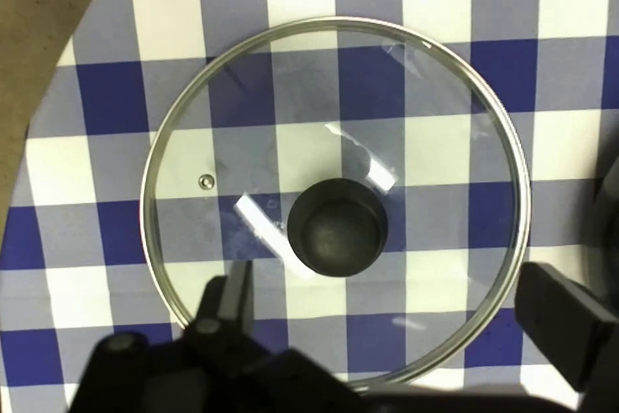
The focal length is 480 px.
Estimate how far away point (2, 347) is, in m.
0.346
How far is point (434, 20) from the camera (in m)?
0.292
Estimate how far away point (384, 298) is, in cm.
33.0
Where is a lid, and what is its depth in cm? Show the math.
Pixel: (401, 225)
Edge pixels: (159, 127), (522, 259)
Span in the image = √((522 - 159)² + (259 - 127)²) = 386 px
Physical span ≈ 24.8 cm
Depth = focal length · physical span / span in the image = 480 · 24.8 / 386 = 30.8 cm
